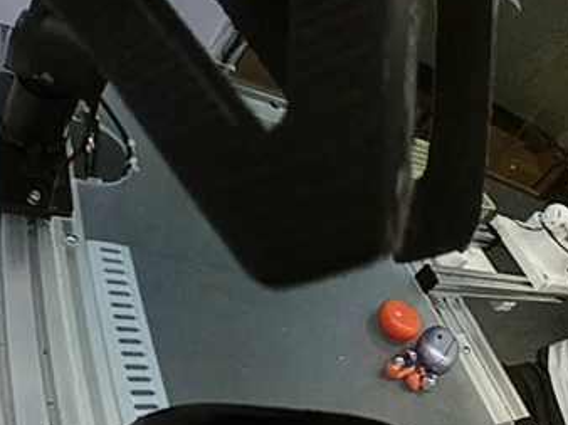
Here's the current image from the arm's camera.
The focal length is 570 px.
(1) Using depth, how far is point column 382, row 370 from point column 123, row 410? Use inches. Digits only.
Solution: 10.5
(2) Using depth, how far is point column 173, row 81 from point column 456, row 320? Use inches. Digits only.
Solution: 26.2
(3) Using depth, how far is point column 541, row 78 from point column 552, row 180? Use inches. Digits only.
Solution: 30.0
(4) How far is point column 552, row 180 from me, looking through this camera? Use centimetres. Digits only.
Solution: 378.4
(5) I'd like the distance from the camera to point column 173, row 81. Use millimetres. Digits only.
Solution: 59
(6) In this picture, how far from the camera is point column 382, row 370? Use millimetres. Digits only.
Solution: 525
